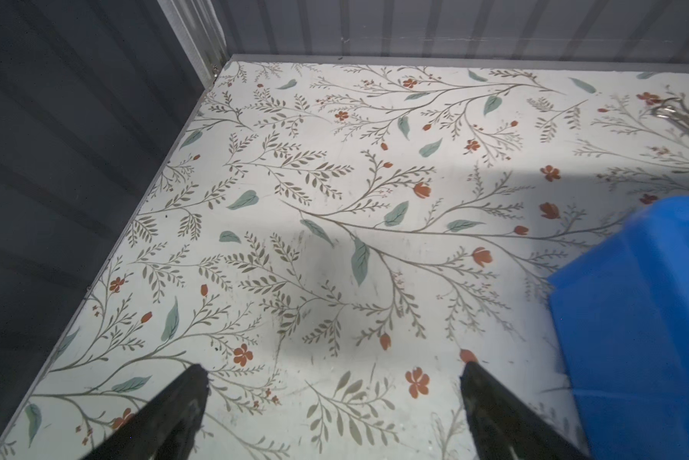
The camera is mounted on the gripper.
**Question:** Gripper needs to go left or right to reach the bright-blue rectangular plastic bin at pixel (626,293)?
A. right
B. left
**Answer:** A

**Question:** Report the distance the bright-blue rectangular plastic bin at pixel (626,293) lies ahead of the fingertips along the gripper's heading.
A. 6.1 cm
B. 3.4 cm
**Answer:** B

